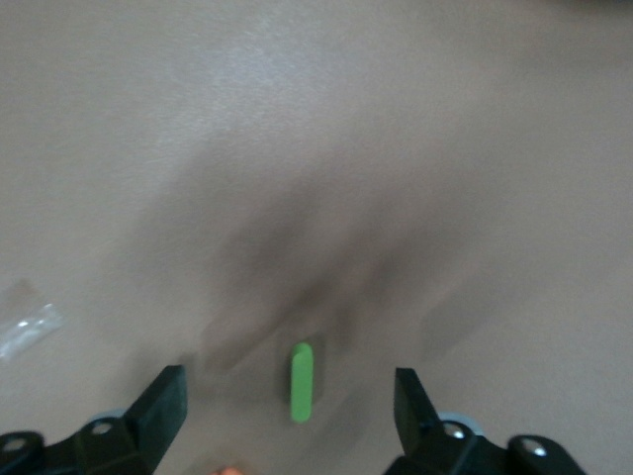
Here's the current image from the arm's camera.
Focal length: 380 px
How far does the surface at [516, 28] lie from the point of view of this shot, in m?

0.143 m.

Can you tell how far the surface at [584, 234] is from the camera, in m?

0.161 m.

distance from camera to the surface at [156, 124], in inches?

5.6 in.

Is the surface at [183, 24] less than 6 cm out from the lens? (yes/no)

No.

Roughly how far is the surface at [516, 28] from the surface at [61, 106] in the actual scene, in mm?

172 mm.

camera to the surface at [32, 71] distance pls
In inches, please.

5.4 in.

